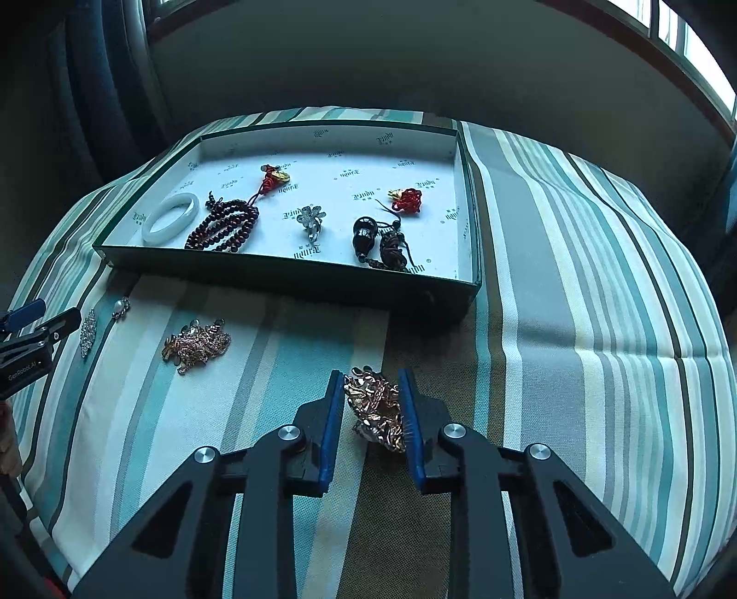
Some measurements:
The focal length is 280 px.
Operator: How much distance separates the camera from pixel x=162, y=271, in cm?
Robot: 17.2 cm.
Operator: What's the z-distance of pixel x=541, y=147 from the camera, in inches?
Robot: 14.2 in.
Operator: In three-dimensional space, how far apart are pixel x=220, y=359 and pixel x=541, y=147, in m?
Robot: 0.535 m.
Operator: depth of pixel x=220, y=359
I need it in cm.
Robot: 14.5 cm.
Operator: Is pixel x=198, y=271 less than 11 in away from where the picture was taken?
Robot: Yes.
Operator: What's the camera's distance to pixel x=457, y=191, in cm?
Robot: 22.3 cm.
